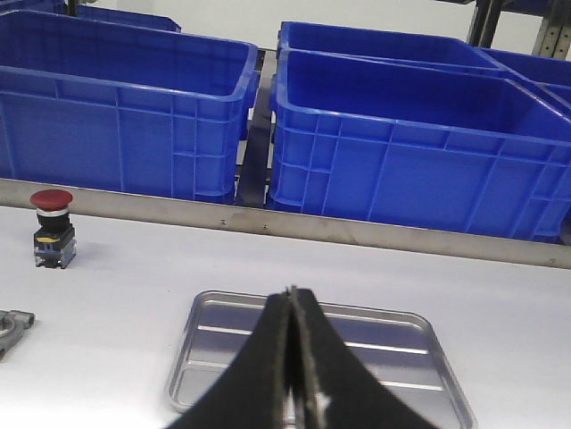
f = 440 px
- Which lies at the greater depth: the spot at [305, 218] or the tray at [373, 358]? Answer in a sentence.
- Between the spot at [305, 218] and the tray at [373, 358], the one lying at greater depth is the spot at [305, 218].
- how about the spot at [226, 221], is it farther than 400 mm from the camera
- yep
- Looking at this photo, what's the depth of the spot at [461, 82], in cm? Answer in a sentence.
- From where the picture was taken, the spot at [461, 82] is about 82.7 cm away.
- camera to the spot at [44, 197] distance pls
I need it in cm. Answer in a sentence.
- The depth of the spot at [44, 197] is 44.8 cm.
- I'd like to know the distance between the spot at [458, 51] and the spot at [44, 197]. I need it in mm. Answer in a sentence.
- The distance from the spot at [458, 51] to the spot at [44, 197] is 974 mm.
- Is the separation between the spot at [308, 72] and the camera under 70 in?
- yep
